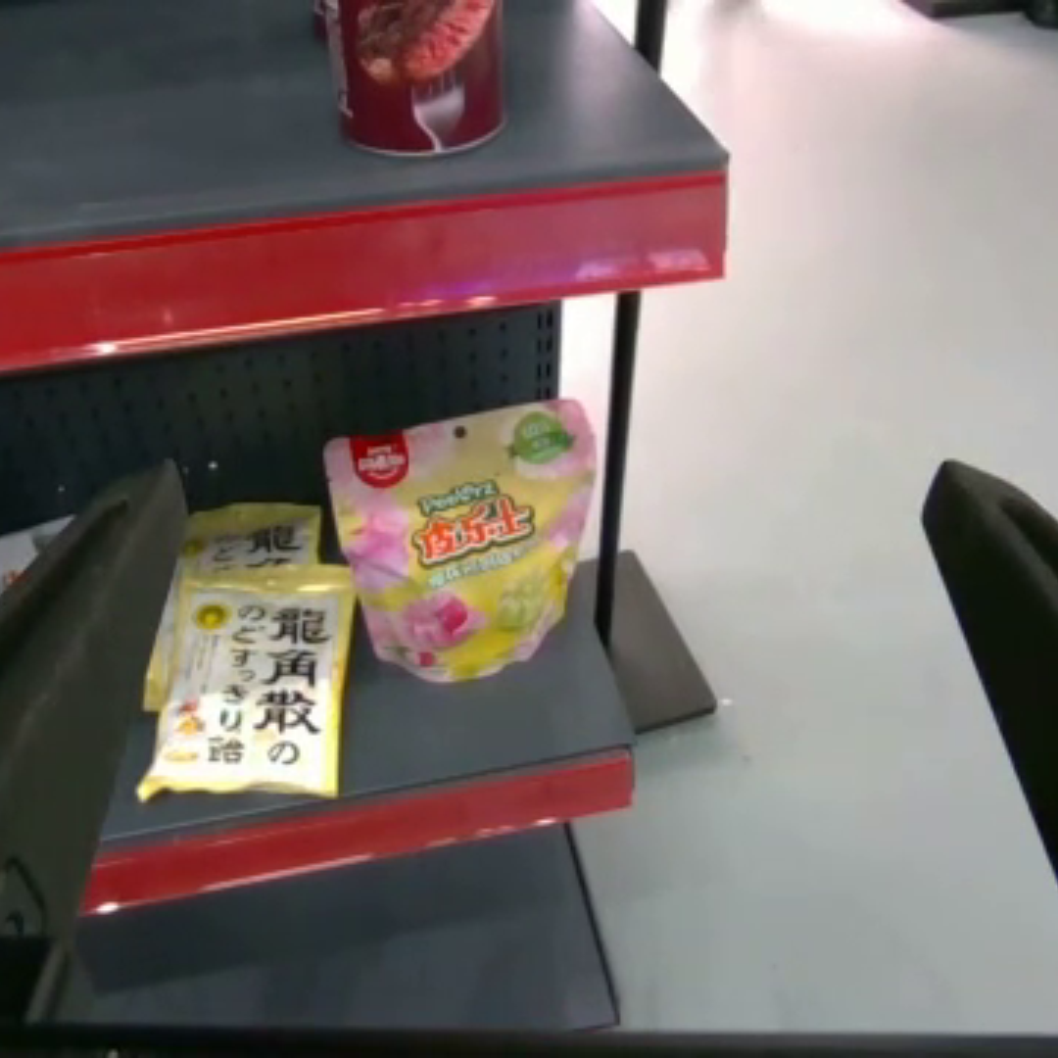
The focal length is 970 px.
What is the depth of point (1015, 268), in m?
2.115
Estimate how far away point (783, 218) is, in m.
2.222
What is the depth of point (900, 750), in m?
1.274
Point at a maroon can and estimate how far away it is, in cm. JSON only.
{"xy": [415, 48], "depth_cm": 34.1}
